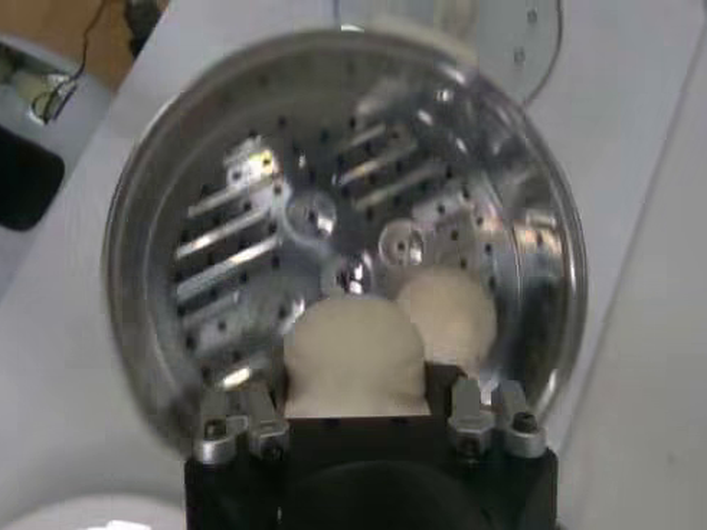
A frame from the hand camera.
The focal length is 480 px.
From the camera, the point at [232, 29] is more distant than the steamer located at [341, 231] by 16.2 centimeters.
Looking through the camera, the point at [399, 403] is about 22.3 centimeters away.
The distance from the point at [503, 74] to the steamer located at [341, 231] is 33.6 centimeters.
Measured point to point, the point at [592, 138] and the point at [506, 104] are 32.7 centimeters apart.
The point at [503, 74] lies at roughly 56.0 centimeters from the camera.
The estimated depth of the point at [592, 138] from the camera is 57.4 centimeters.
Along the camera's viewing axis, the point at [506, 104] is 31.0 centimeters out.
